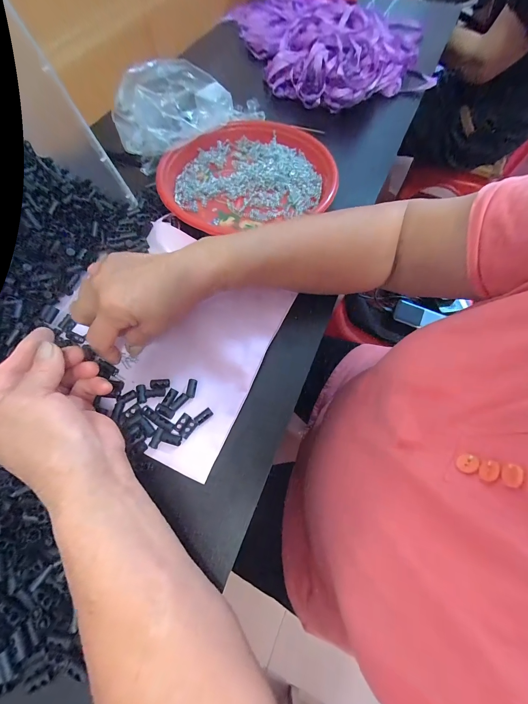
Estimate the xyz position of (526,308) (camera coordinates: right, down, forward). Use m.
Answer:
(0.169, -0.028, 0.176)

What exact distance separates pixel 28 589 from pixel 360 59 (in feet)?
2.414

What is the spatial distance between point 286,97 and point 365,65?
0.435 feet

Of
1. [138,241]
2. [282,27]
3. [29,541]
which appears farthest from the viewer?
[282,27]

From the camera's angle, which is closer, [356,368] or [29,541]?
[29,541]

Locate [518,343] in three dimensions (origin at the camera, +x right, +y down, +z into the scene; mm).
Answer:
(157, -5, 169)

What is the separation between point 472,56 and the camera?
621 millimetres

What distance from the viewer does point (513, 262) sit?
0.632ft

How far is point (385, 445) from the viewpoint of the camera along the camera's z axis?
0.710 feet

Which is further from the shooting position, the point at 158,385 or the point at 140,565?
the point at 158,385

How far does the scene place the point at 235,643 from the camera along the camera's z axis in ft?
0.605

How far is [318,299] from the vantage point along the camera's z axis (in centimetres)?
30.8

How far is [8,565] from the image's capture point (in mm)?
209

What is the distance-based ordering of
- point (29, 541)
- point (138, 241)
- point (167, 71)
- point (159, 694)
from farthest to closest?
point (167, 71), point (138, 241), point (29, 541), point (159, 694)

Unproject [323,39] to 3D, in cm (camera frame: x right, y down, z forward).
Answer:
(9.5, -49.9, 43.7)

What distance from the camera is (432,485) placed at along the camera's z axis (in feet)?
0.564

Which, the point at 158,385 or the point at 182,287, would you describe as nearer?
the point at 182,287

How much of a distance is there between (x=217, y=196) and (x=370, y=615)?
0.455 metres

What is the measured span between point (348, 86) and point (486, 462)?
558 millimetres

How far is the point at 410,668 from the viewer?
0.144 m

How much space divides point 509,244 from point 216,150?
40.4cm

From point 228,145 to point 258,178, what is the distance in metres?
0.095

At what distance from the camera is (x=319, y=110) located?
0.486 m
